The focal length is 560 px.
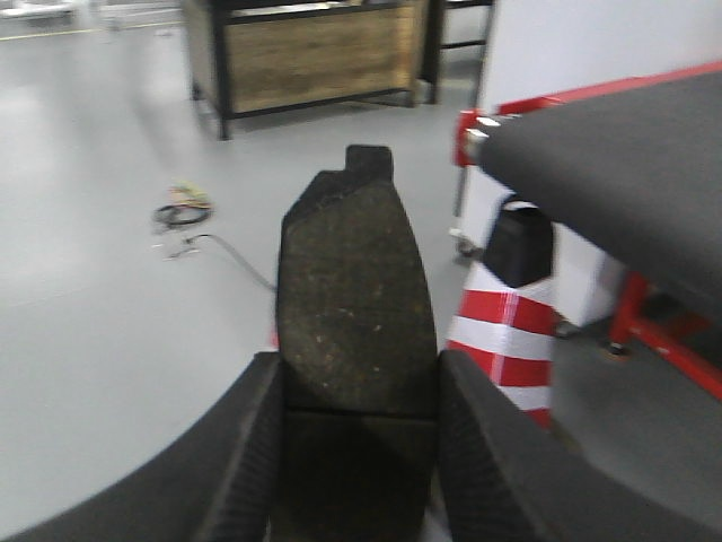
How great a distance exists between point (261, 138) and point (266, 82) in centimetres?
25.7

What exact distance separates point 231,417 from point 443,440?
0.148ft

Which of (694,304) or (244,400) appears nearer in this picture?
(244,400)

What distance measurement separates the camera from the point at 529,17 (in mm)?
1342

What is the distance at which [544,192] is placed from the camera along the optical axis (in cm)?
78.7

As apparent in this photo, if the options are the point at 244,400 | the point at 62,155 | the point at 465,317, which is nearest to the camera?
the point at 244,400

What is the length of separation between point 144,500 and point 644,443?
57.50 inches

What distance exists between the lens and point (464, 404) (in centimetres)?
9.9

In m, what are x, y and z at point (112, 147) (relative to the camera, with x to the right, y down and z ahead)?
(-1.128, -0.484, 2.555)

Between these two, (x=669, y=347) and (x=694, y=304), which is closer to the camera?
(x=694, y=304)

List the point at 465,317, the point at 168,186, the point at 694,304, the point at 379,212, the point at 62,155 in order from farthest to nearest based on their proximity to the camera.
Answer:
1. the point at 62,155
2. the point at 168,186
3. the point at 465,317
4. the point at 694,304
5. the point at 379,212

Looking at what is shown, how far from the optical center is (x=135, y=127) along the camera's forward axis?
2754 mm

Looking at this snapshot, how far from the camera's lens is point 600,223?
0.71 m

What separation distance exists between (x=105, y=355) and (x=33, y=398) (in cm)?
19.0

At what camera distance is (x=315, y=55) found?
8.698 ft

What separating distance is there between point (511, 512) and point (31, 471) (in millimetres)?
1419

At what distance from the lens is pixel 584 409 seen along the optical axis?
54.00 inches

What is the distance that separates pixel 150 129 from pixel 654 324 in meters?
2.34

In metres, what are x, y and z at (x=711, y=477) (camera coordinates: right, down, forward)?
(0.768, 0.489, 1.220)

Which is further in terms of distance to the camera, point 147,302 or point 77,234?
point 77,234

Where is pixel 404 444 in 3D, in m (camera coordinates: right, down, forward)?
(0.009, 0.041, 0.119)

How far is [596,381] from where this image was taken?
1446mm

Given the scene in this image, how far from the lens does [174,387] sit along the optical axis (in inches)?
55.14
